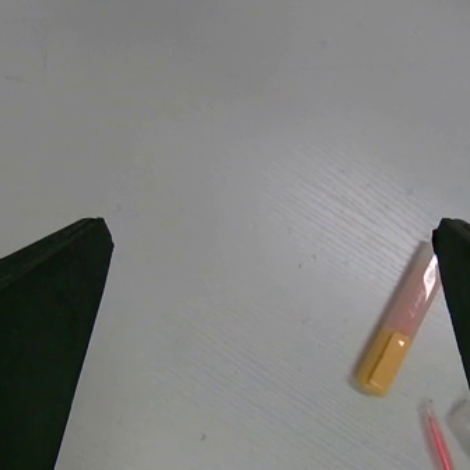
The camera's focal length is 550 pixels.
### gripper aperture needed for the yellow-orange marker?
About 27 mm.

### Next, the distance between the yellow-orange marker near (399, 318) and the red-pink pen near (441, 463).
About 106 mm.

### What is the longest dimension of the yellow-orange marker?
About 109 mm.

